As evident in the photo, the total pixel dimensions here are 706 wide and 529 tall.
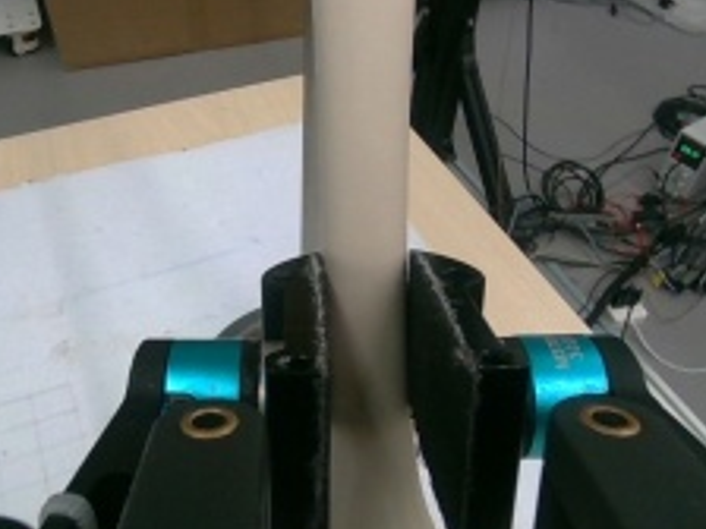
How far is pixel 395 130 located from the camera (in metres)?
0.100

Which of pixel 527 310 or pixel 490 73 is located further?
pixel 490 73

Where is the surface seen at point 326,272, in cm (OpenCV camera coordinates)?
(-0.4, 0.1, 10.7)

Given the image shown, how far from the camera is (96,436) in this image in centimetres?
38.0

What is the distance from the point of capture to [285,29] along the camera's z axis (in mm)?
1972

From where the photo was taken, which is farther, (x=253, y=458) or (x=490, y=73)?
(x=490, y=73)

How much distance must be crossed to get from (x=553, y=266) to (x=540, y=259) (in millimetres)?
28

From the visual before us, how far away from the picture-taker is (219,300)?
46.0cm

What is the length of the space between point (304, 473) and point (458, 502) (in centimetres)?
1.9

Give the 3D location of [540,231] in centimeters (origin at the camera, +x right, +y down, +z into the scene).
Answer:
(40.0, -7.0, 151.5)

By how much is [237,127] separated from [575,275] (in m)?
1.005

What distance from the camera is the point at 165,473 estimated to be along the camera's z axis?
0.193ft

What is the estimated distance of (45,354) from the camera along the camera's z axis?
0.418m

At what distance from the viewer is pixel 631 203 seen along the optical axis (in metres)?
1.598

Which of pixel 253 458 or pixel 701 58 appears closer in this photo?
pixel 253 458

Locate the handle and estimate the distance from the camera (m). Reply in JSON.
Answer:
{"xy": [354, 149], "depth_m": 0.099}

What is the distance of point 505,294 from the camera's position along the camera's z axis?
1.619ft

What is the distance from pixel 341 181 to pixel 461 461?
0.043m
